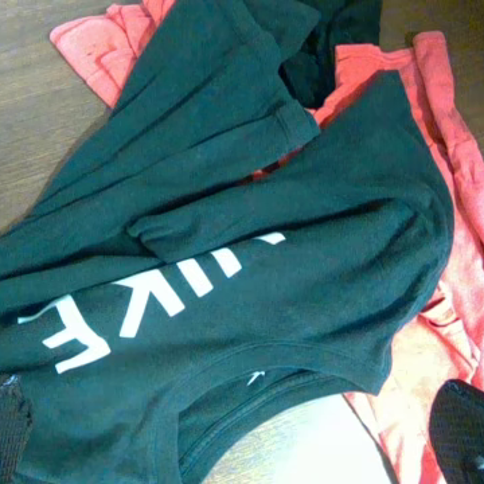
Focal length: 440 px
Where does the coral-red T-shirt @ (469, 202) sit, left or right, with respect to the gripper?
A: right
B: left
A

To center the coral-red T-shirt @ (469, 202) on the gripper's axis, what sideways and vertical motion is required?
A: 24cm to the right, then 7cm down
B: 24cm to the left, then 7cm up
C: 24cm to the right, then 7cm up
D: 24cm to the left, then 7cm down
A

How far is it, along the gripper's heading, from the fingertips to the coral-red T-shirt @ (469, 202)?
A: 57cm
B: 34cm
B

